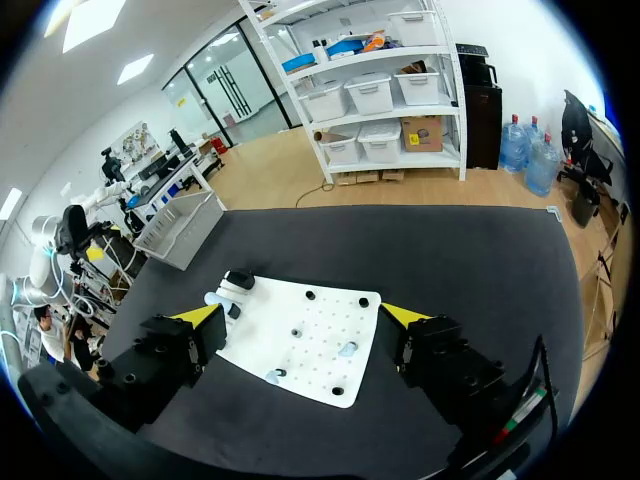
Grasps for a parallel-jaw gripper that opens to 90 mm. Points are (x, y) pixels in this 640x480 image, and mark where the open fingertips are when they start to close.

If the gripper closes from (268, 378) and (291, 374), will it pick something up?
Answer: Yes

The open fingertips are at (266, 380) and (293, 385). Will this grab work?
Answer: Yes

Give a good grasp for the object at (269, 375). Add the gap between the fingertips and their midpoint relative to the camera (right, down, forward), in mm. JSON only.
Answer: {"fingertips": [[262, 376], [299, 377]], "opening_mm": 54, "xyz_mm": [-35, 184, 223]}

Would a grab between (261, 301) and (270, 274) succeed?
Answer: No

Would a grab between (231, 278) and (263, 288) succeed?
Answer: Yes

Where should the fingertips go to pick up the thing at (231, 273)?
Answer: [[229, 293], [265, 276]]

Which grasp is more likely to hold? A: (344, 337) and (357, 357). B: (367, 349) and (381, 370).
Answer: A

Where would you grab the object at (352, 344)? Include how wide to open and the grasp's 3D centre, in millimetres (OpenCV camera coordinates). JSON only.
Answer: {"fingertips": [[340, 340], [357, 358]], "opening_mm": 32, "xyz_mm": [50, 141, 225]}

